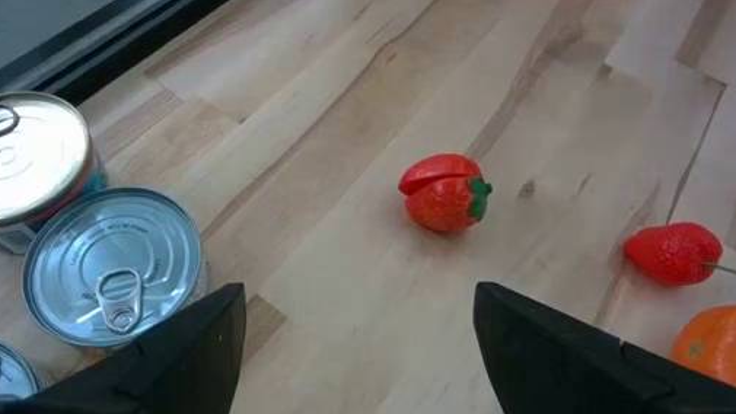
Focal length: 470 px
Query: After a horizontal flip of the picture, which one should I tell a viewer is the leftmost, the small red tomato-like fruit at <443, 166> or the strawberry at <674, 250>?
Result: The strawberry.
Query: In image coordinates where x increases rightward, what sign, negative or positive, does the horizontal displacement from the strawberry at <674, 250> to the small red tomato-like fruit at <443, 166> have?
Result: Negative.
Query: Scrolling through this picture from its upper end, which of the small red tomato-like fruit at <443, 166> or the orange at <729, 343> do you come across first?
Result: The small red tomato-like fruit.
